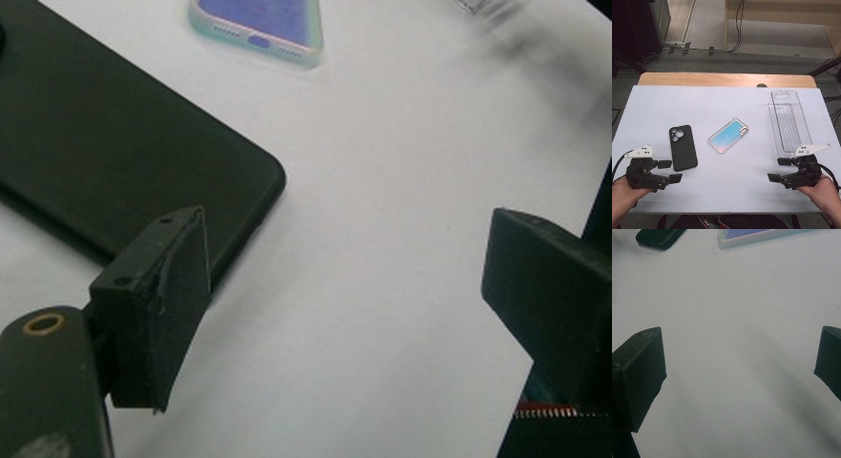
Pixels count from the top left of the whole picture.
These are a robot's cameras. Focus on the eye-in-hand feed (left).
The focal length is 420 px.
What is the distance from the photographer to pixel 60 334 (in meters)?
0.062

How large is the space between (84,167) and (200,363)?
3.12 inches

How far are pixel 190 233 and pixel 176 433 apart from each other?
2.92 inches

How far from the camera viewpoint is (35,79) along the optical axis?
153 mm

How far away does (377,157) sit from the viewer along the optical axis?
0.722ft

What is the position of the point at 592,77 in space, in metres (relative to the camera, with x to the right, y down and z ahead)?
(0.262, -0.140, 0.379)

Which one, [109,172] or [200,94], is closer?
[109,172]

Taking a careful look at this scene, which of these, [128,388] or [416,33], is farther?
[416,33]

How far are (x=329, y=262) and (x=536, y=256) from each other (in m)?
0.101

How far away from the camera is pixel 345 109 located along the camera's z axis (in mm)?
228

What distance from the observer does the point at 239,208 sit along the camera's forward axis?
0.532ft

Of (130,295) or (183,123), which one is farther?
(183,123)

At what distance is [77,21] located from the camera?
7.33 inches

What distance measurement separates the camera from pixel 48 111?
149 mm

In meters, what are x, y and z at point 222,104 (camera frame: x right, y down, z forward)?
(-0.039, -0.059, 0.196)

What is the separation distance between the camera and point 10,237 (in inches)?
5.23

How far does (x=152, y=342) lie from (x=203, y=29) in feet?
0.633
